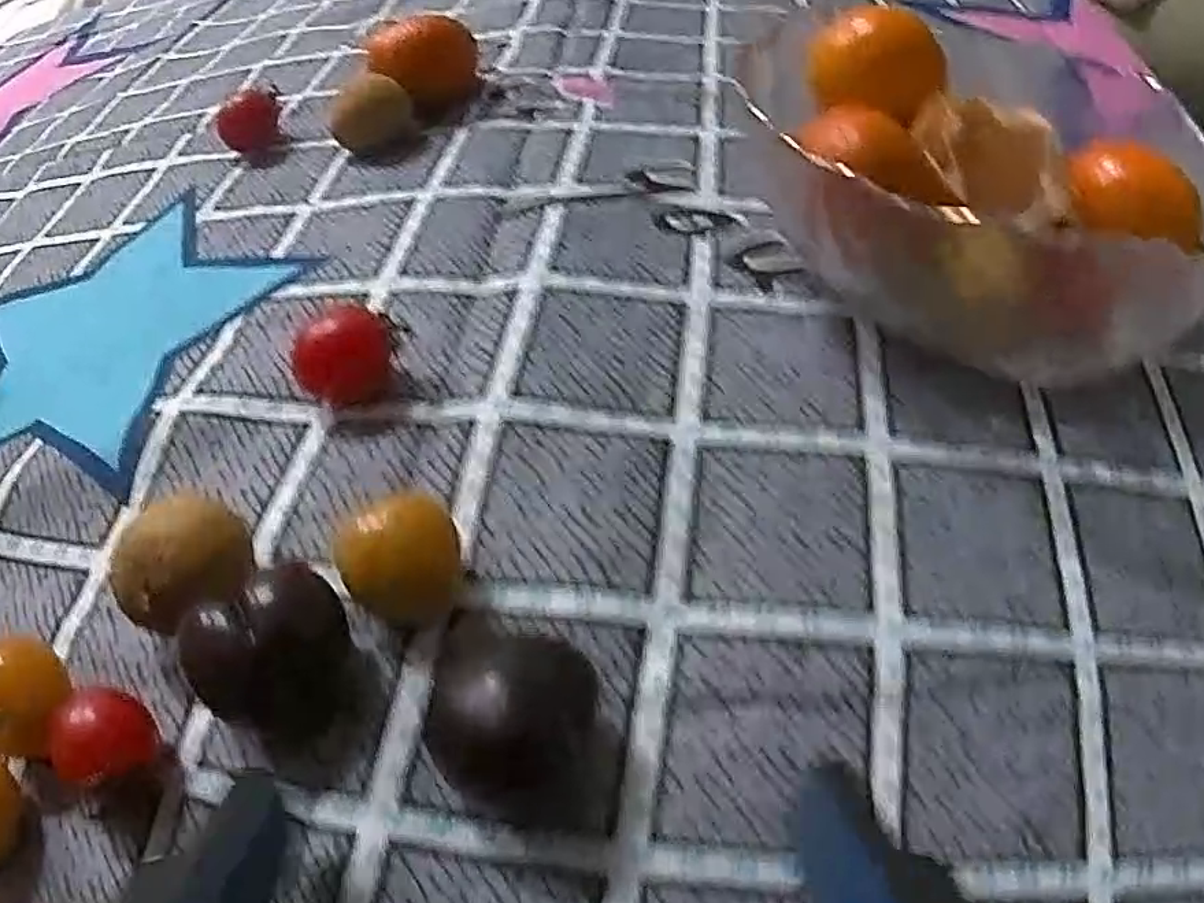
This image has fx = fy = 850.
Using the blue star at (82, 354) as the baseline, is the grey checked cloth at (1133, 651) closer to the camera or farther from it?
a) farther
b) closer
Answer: b)
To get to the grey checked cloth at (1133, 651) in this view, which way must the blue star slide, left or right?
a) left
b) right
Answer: b)
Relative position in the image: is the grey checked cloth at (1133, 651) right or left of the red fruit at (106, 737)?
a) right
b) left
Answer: a)
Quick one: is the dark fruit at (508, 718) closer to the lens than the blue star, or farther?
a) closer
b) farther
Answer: a)
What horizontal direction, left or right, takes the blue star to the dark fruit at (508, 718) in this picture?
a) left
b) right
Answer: b)
